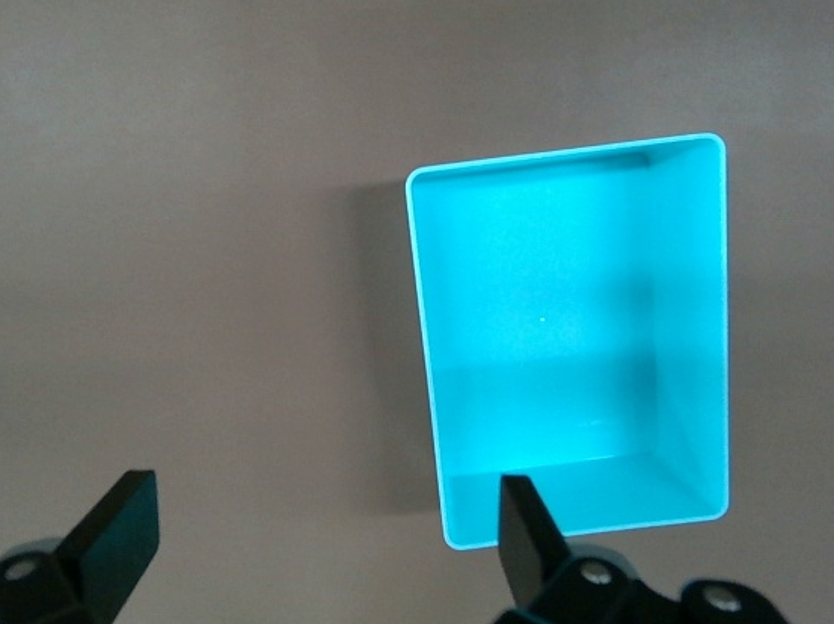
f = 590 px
Does the end effector have to travel left to line up with the turquoise bin located at [570, 266]? Return a boolean. -> False
how far do the fingers have to go forward to get to the turquoise bin located at [570, 266]
Measure in metres. -> 0.377 metres
